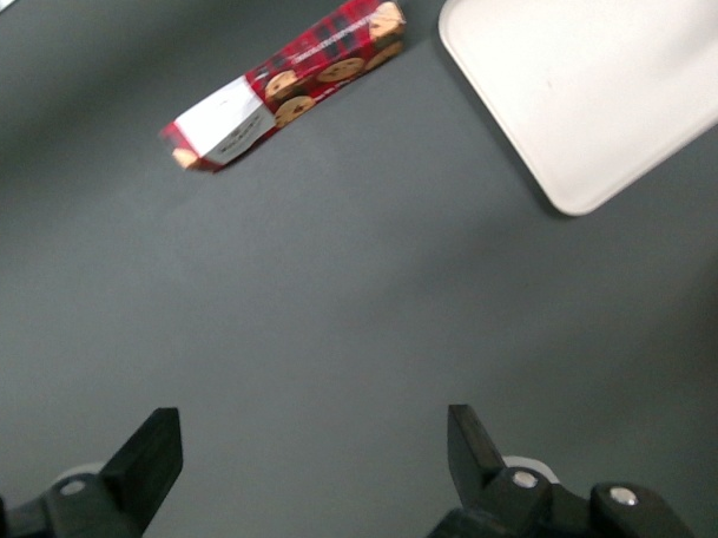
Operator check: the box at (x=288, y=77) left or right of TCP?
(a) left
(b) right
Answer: a
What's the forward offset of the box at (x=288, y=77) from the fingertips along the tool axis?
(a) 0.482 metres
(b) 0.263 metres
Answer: b
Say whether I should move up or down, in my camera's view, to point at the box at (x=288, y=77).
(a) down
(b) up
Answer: b
